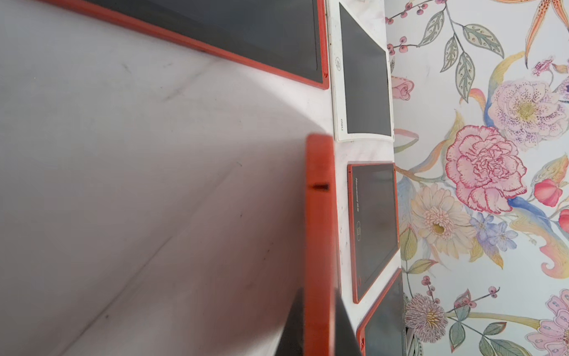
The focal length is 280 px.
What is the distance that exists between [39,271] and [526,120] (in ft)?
2.04

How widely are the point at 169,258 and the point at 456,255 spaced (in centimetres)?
56.8

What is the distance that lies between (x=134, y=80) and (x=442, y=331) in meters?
0.67

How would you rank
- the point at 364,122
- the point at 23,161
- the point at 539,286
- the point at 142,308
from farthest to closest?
the point at 539,286, the point at 364,122, the point at 142,308, the point at 23,161

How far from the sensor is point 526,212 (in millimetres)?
457

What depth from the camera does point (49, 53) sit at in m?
0.10

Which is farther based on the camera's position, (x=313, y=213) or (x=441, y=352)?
(x=441, y=352)

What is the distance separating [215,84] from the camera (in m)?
0.15

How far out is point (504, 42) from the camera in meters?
0.44

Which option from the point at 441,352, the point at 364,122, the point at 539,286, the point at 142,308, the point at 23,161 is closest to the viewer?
the point at 23,161

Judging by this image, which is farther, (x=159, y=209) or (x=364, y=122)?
(x=364, y=122)

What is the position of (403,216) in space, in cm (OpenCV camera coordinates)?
(25.8, 7.7, 58.0)

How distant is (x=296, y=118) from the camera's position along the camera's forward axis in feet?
0.70

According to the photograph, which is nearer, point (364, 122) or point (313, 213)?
point (313, 213)

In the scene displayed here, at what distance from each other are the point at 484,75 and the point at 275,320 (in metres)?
0.54

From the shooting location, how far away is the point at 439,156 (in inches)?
20.77

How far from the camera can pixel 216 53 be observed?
148 mm

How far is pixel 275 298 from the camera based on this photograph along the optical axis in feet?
0.64

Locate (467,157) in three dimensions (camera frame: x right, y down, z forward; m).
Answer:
(0.356, -0.038, 0.499)

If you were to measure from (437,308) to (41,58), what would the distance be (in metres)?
0.67

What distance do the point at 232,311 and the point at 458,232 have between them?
518 mm

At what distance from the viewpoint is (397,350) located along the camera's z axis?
44.9 centimetres

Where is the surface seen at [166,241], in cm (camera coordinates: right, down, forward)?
(-4.9, 2.4, 13.0)
